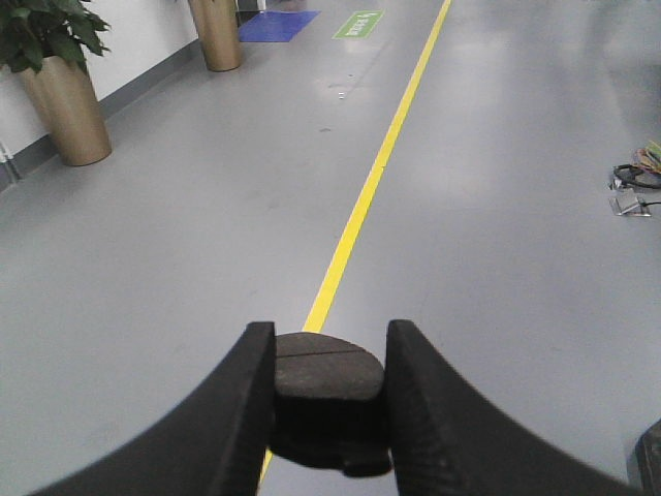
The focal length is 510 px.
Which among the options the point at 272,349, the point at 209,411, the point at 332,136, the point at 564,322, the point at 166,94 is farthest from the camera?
the point at 166,94

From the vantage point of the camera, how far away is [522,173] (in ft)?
6.80

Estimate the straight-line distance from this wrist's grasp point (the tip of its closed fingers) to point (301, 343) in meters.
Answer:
0.02

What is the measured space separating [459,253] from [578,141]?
3.181 feet

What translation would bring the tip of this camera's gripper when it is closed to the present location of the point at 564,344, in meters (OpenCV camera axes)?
(0.632, 0.277, 1.256)

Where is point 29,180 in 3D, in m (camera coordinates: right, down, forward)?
(-1.405, -0.235, 2.416)

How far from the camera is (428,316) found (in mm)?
1497

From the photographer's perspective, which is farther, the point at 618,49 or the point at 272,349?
the point at 618,49

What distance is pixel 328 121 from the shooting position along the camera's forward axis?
2394mm

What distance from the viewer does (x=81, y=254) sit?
1.90 m

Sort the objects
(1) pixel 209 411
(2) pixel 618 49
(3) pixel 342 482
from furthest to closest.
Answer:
(2) pixel 618 49
(3) pixel 342 482
(1) pixel 209 411

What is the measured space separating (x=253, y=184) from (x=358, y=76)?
104.5cm

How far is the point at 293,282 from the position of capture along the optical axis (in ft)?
5.46

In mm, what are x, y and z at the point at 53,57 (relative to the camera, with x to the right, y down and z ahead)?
(-1064, -669, 1987)

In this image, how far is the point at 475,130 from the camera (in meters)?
2.41

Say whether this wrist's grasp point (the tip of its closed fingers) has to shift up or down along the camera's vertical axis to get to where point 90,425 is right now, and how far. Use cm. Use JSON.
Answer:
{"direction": "down", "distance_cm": 46.4}

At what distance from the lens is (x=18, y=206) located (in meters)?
2.23

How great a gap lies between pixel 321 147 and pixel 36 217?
122.0 cm

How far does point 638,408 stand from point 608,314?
307mm

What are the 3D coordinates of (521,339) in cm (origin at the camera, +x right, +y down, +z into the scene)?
(52.6, 29.9, 140.1)

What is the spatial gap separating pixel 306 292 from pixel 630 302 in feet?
3.12

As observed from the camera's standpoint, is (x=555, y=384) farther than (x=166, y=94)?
No

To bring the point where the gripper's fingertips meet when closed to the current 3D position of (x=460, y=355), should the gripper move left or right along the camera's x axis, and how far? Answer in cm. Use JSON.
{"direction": "right", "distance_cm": 35.2}

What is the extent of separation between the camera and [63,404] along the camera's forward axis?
1.36 m

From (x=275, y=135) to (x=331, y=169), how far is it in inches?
12.58

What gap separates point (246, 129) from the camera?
241.2 centimetres
